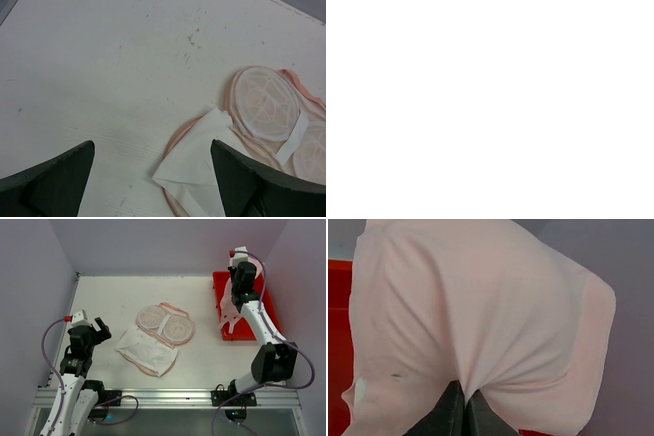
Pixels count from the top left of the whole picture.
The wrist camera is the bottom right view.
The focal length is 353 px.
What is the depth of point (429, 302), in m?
0.140
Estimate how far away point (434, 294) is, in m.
0.140
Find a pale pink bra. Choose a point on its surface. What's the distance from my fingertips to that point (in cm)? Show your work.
Where the fingertips would meet: pixel (463, 381), depth ≈ 14.9 cm
Pale pink bra: pixel (477, 324), depth ≈ 13.5 cm
Ahead = object depth - fingertip depth = 13.5 - 14.9 = -1.4 cm
Right of the fingertips ≈ 0.6 cm
Down from the fingertips ≈ -2.3 cm
Straight-line distance = √(ahead² + right² + down²) = √((-1.4)² + 0.6² + (-2.3)²) = 2.8 cm
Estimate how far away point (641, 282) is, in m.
0.377
